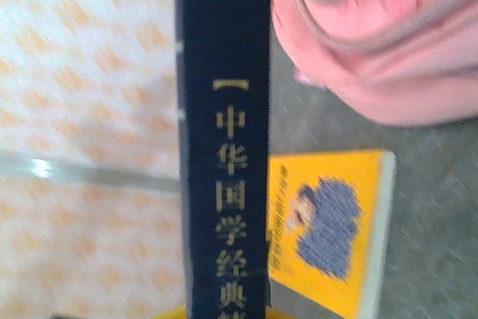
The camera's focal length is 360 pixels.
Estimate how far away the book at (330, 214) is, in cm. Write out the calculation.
Actual size ≈ 14.4 cm
Endpoints: (326, 307), (333, 152)
Size in the image = √((333 − 326)² + (307 − 152)²) = 155 px
Distance from the camera = focal length × actual size ÷ size in the image = 360 × 14.4 ÷ 155 = 33.4 cm
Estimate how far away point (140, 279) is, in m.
0.842
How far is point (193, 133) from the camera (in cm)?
4.3
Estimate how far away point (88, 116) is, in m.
0.761
